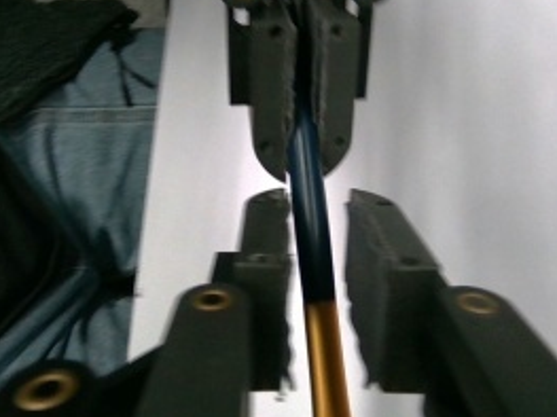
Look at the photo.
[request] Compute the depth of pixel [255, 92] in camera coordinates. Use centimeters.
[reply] 10.0 cm
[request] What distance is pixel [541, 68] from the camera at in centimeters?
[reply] 22.3 cm
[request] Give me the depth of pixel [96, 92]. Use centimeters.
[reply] 30.7 cm
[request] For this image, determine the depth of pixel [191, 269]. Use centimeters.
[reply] 20.1 cm
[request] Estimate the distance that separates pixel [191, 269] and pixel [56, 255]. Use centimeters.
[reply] 13.8 cm
